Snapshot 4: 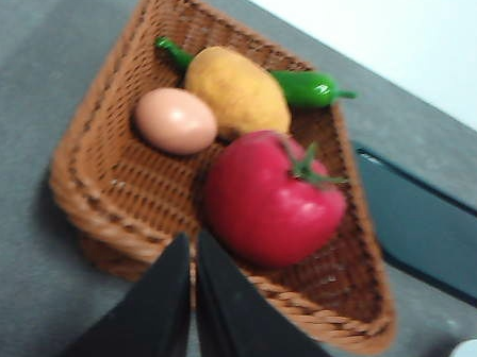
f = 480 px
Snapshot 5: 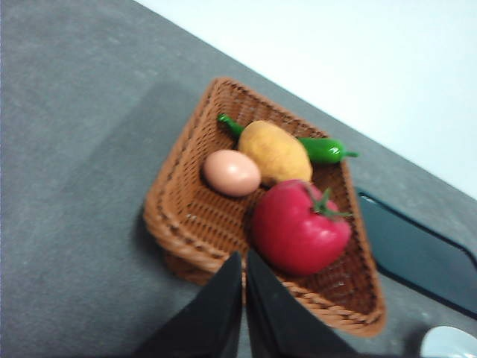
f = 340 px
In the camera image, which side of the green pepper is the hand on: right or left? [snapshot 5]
left
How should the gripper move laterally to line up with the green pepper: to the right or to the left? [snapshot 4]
right
